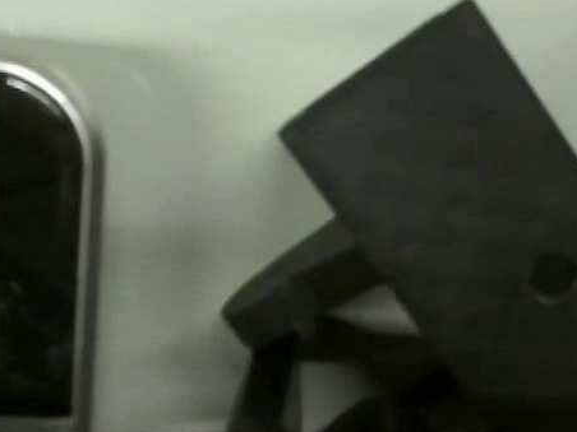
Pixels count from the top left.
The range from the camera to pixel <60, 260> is 15.1 cm.
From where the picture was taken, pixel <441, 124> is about 12.4 cm away.
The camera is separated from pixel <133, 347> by 16.7 cm.
